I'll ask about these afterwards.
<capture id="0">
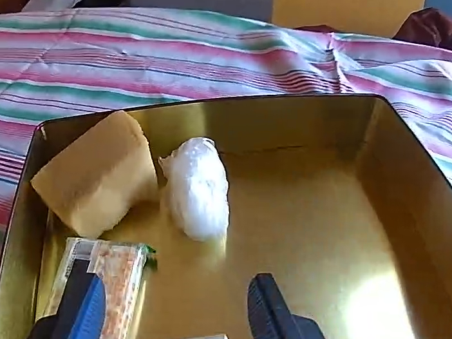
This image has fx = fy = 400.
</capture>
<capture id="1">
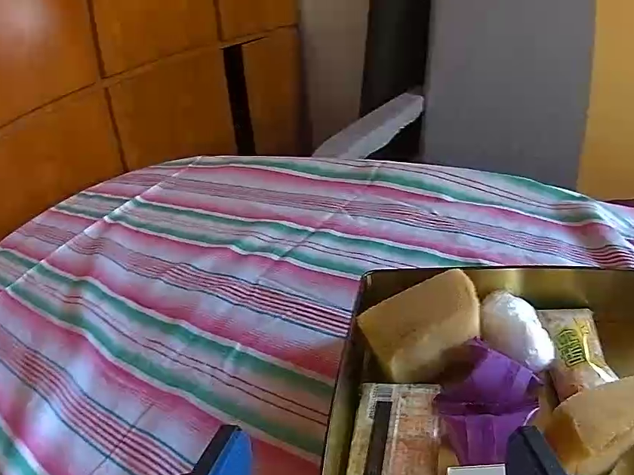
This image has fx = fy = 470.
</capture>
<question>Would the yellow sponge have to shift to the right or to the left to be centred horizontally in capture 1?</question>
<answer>left</answer>
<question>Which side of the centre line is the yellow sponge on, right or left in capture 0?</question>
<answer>left</answer>
